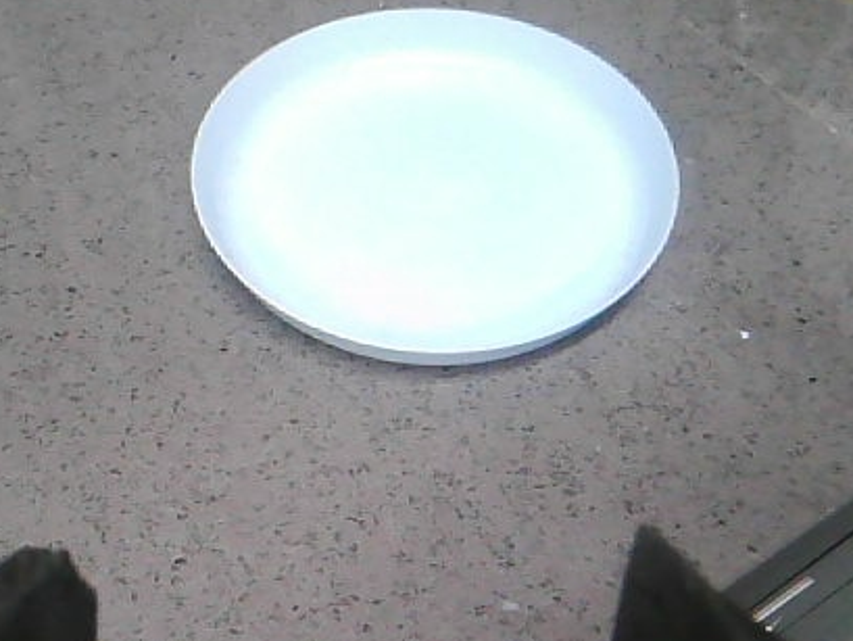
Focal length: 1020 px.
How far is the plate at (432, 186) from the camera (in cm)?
38.1
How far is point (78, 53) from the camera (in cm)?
45.8
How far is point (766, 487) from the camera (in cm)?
33.1
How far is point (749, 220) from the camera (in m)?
0.40
